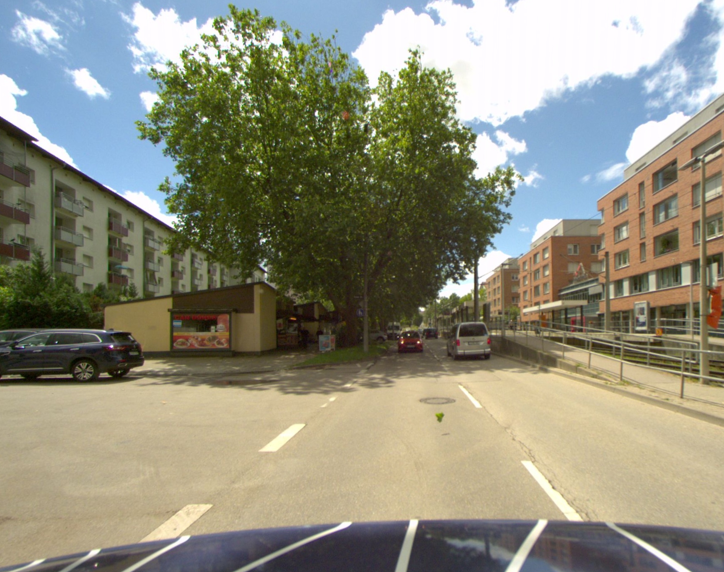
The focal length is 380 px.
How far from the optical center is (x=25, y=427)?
24.8 feet

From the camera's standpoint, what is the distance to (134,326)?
22812 mm

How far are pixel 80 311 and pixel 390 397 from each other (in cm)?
2095

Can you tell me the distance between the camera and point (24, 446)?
633 centimetres

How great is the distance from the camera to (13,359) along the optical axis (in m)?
13.1

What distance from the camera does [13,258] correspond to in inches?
1223

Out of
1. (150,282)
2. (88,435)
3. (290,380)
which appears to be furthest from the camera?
(150,282)

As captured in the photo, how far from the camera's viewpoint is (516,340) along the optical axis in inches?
697

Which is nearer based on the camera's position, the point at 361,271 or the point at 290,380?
the point at 290,380

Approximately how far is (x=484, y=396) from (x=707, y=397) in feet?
14.6

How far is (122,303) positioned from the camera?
28.4 m

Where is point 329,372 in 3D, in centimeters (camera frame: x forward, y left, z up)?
(1521, 117, -350)

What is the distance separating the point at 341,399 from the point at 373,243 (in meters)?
17.8

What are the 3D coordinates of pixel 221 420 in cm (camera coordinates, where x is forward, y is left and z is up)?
(747, 261, -260)

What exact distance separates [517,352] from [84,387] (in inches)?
633

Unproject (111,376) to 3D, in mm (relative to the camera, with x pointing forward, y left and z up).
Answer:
(14561, 8640, -3306)

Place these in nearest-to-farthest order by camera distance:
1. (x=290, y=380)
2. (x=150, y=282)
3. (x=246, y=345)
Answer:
(x=290, y=380), (x=246, y=345), (x=150, y=282)

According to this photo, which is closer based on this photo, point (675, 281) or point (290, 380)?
point (290, 380)

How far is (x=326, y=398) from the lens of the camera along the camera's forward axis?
31.3 ft

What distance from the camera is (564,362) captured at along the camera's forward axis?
11263mm

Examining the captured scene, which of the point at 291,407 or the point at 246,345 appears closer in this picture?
the point at 291,407

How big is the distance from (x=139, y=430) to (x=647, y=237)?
127 ft

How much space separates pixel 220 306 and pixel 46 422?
15.3m
